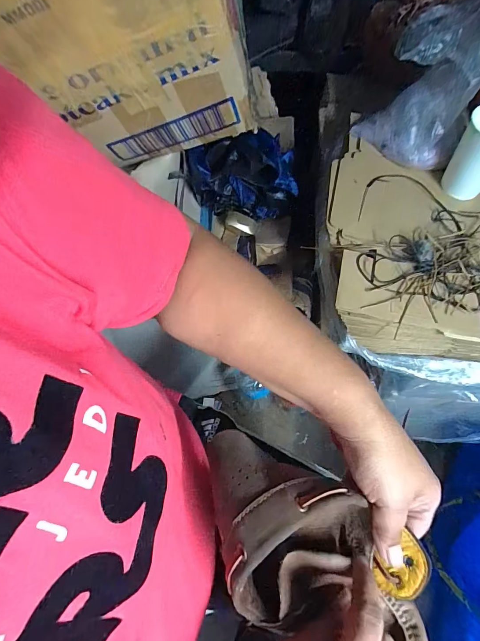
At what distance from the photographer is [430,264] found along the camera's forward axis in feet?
1.20

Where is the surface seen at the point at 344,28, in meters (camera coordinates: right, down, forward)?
(0.195, -0.531, 0.608)

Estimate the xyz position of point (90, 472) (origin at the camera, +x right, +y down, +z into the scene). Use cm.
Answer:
(-6.3, 6.5, 14.0)

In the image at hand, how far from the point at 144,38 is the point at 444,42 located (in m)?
0.32

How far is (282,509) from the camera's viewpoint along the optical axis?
195 mm

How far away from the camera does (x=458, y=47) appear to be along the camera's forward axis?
1.169 feet

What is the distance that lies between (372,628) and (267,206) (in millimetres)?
507

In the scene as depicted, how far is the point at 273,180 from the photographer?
0.49 meters

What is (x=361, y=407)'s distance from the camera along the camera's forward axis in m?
0.23

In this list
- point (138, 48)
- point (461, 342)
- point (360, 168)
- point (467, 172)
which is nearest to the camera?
point (138, 48)

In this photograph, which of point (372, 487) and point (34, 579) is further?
point (372, 487)

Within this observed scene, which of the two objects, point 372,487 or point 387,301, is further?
point 387,301

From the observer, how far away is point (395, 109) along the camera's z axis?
443mm

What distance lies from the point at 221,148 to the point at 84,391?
0.44m

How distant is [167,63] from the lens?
0.32 metres

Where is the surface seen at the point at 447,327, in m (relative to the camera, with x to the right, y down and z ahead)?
(0.226, 0.008, 0.343)

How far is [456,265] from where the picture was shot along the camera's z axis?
1.212 feet

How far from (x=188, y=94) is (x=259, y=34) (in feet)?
1.46

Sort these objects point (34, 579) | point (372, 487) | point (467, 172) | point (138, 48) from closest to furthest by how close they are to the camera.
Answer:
point (34, 579)
point (372, 487)
point (138, 48)
point (467, 172)

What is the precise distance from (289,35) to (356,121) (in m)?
0.31

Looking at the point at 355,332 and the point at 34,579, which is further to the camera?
the point at 355,332

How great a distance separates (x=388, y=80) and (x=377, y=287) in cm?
37.1

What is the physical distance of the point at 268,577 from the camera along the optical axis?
9.92 inches
